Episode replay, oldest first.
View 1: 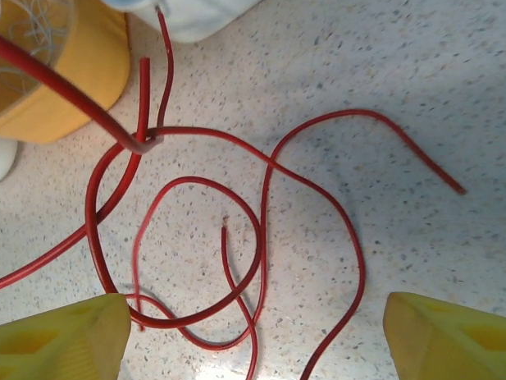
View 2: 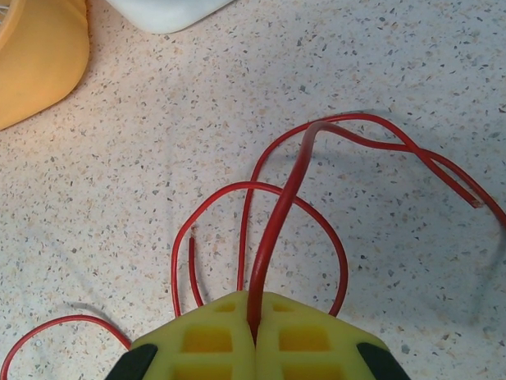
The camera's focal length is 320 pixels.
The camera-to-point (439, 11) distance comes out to 17 cm.
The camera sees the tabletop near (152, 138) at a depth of 21 cm.
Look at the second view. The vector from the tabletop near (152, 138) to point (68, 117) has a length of 8 cm.
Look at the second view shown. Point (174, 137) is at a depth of 21 cm.
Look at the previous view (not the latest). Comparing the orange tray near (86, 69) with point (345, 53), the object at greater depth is the orange tray near (86, 69).
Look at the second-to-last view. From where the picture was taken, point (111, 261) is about 25 cm away.
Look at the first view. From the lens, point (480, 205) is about 15 cm away.
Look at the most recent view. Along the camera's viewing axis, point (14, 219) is 24 cm out.
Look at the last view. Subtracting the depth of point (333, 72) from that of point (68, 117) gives 6 cm.
